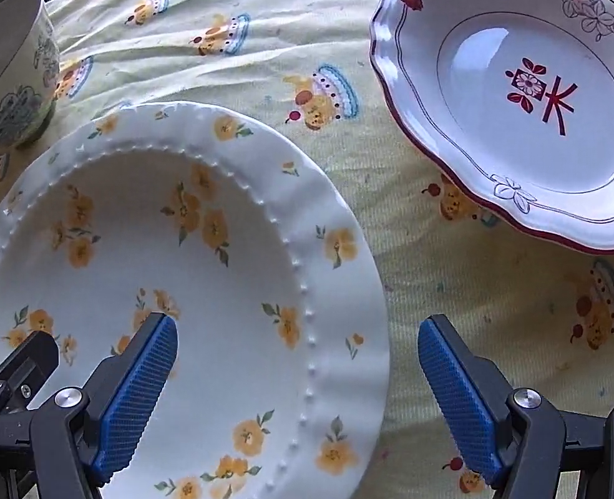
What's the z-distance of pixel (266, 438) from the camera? That's 12 cm.
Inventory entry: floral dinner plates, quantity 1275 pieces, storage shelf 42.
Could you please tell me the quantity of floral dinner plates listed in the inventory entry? The entry lists 1275 pieces.
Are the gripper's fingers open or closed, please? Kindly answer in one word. Open
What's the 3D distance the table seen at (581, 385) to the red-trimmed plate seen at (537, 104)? Just about 13 cm.
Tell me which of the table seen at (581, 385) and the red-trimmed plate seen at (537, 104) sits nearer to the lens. Should be the table.
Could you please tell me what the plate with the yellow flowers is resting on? It is resting on a patterned yellow tablecloth.
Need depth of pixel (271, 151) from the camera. Looks like 13 cm.
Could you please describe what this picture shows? A gripper with blue-padded fingers is held over a patterned yellow tablecloth set with a white plate with yellow flowers, a red-rimmed white plate and part of a patterned cup or bowl.
